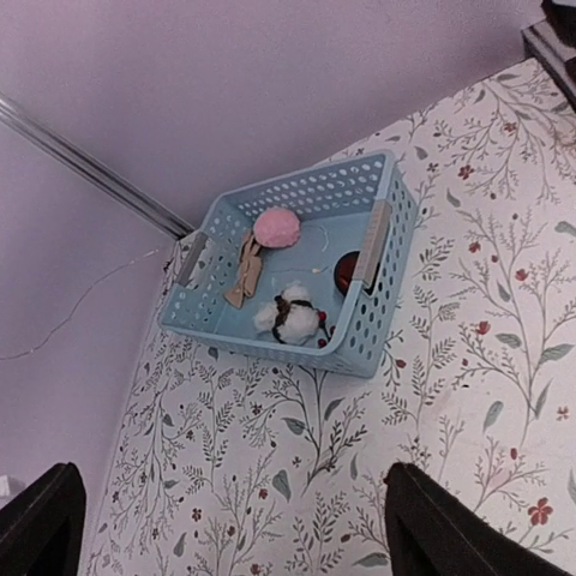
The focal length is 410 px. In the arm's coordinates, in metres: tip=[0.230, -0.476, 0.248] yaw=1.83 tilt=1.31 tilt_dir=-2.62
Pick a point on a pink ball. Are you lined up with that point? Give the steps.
Pink ball: at (277, 227)
Where the gripper would land, going straight down: (471, 526)
Offset right in the picture ≈ -0.114 m
Offset up in the picture ≈ 0.376 m
Picture right, in the arm's axes = (cos(yaw), sin(yaw)) = (cos(1.83), sin(1.83)) = (-0.256, 0.967)
Picture up, in the arm's axes = (-sin(yaw), cos(yaw)) = (-0.967, -0.256)
Move = offset right · picture right + offset up · picture up = -0.114 · (-0.256, 0.967) + 0.376 · (-0.967, -0.256) = (-0.334, -0.206) m
Goal = tip + move = (0.230, -0.476) + (-0.334, -0.206) = (-0.104, -0.682) m
Distance to move = √((-0.334)² + (-0.206)²) = 0.392 m
Lined up (within 0.02 m)? 0.392 ≥ 0.02, so no
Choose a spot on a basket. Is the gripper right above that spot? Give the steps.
Basket: at (352, 204)
Where the gripper would land, going straight down: (471, 526)
Offset right in the picture ≈ -0.017 m
Offset up in the picture ≈ 0.354 m
Picture right, in the arm's axes = (cos(yaw), sin(yaw)) = (cos(1.83), sin(1.83)) = (-0.256, 0.967)
Picture up, in the arm's axes = (-sin(yaw), cos(yaw)) = (-0.967, -0.256)
Move = offset right · picture right + offset up · picture up = -0.017 · (-0.256, 0.967) + 0.354 · (-0.967, -0.256) = (-0.338, -0.107) m
Goal = tip + move = (0.230, -0.476) + (-0.338, -0.107) = (-0.108, -0.583) m
Distance to move = √((-0.338)² + (-0.107)²) = 0.355 m
Lined up (within 0.02 m)? 0.355 ≥ 0.02, so no
